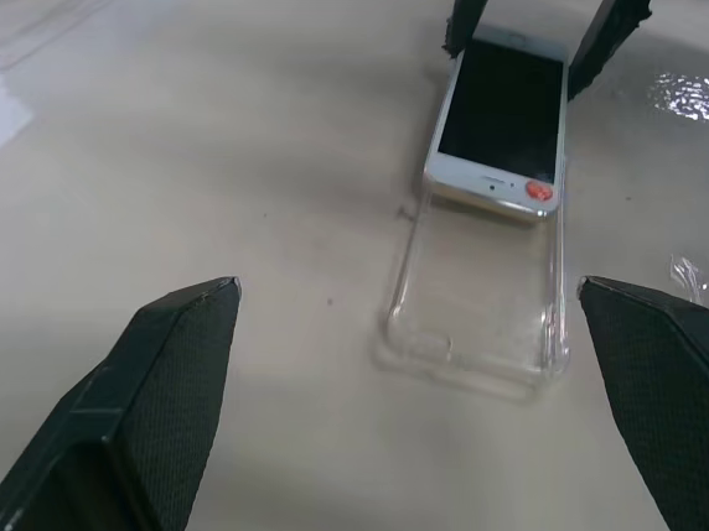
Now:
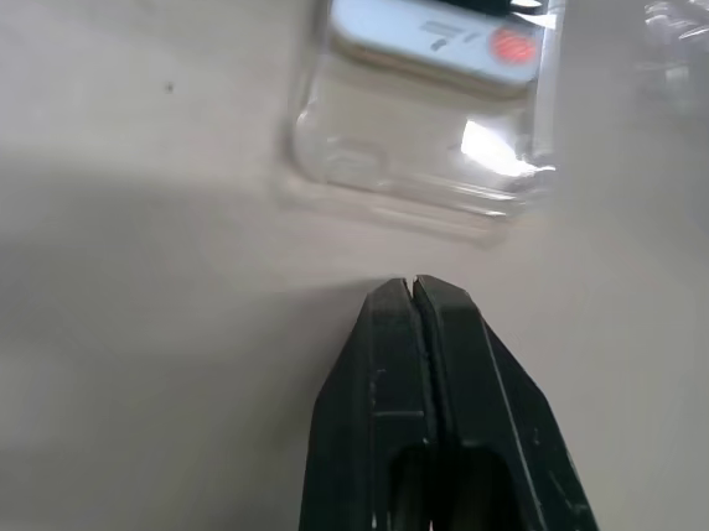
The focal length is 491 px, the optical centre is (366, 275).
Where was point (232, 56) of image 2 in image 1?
[351, 264]
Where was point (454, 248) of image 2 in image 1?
[499, 406]
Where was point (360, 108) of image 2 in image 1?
[434, 303]
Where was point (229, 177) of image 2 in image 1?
[344, 344]
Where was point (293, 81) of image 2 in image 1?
[390, 282]
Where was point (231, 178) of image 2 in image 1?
[345, 345]
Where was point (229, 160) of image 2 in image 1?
[345, 332]
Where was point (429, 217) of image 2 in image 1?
[481, 382]
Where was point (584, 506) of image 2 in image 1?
on the gripper
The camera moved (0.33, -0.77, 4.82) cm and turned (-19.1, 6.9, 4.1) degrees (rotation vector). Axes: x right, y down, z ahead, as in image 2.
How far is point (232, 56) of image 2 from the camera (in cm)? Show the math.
Same point in image 1: (351, 264)
Lens distortion: small
With the camera's turn undone = (351, 264) rotated by (19.1, -6.9, -4.1) degrees = (281, 95)
Shift in x = 281 - 232 = 49 px
Pixels from centre = 281 - 366 = -85 px
Depth = (focal length × move right - pixels from centre × move ahead) / shift = (491 × 0.33 - (-85) × 4.82) / 49 = (162.03 - (-409.7)) / 49 = 571.73 / 49 = 11.7 cm
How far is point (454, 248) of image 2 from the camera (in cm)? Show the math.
Same point in image 1: (499, 406)
Lens distortion: small
With the camera's turn undone = (499, 406) rotated by (19.1, -6.9, -4.1) degrees = (437, 231)
Shift in x = 437 - 454 = -17 px
Pixels from centre = 437 - 366 = 71 px
Depth = (focal length × move right - pixels from centre × move ahead) / shift = (491 × 0.33 - 71 × 4.82) / (-17) = (162.03 - 342.22) / (-17) = -180.19 / (-17) = 10.6 cm
